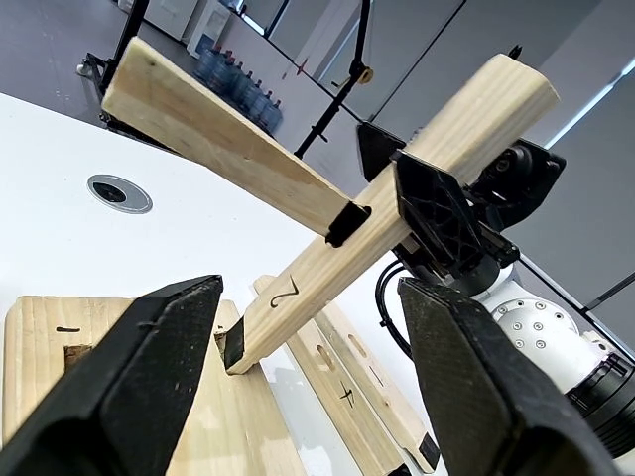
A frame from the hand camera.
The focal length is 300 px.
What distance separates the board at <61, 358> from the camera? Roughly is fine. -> 0.15 m.
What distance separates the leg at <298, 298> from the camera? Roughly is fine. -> 0.19 m.
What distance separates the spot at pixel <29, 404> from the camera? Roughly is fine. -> 0.13 m.
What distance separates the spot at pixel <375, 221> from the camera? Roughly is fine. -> 0.17 m.
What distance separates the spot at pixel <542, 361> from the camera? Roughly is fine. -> 0.22 m.
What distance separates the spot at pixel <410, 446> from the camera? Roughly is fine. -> 0.28 m.
